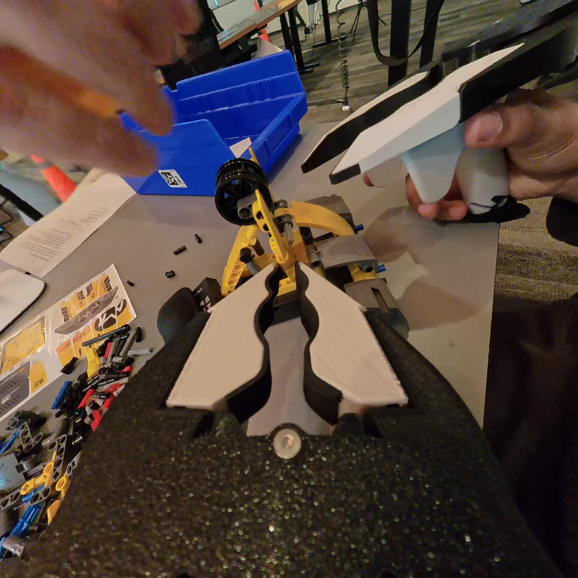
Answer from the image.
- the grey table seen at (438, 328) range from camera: 17 cm
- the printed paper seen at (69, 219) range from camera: 47 cm
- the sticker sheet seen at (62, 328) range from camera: 28 cm
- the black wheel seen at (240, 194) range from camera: 13 cm
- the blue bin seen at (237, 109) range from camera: 44 cm
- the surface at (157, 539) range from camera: 4 cm
